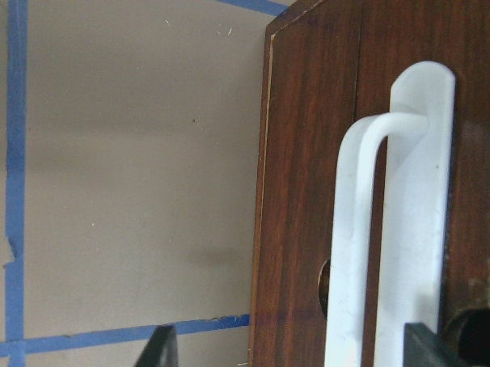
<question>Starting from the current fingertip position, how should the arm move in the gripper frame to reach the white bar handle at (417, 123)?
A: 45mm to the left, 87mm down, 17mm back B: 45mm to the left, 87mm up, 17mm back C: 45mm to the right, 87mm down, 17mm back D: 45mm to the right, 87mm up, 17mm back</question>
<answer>D</answer>
